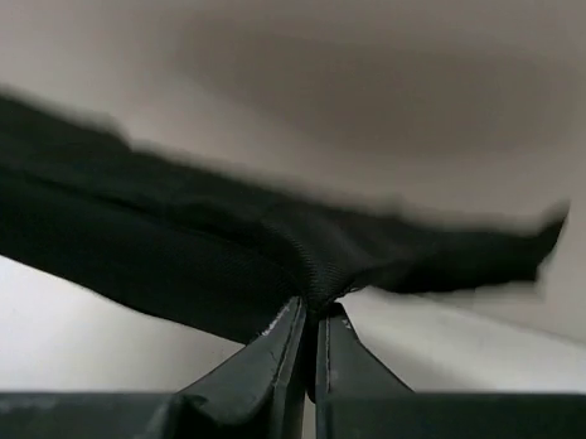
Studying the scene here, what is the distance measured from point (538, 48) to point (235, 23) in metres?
0.253

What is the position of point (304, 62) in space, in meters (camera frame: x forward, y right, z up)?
(0.449, 0.011, 0.138)

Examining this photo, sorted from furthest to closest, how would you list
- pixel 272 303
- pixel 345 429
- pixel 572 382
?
pixel 572 382, pixel 272 303, pixel 345 429

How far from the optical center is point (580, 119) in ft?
1.247

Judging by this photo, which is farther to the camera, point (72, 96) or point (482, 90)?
point (72, 96)

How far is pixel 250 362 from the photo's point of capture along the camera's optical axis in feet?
0.309

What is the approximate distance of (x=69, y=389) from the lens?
2.196ft

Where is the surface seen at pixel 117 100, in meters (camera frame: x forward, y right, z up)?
(0.599, -0.200, 0.136)

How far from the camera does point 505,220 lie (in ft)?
1.597

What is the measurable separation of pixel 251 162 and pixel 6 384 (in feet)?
1.528

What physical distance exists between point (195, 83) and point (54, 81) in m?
0.214

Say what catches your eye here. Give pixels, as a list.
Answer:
- cloth [324,266]

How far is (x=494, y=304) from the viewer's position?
0.606 metres

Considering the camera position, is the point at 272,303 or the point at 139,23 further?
the point at 139,23

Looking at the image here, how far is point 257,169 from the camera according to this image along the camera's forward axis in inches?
23.04

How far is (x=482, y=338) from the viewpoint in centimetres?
62.5

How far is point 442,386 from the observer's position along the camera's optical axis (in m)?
0.589

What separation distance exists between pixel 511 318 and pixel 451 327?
7.8 centimetres
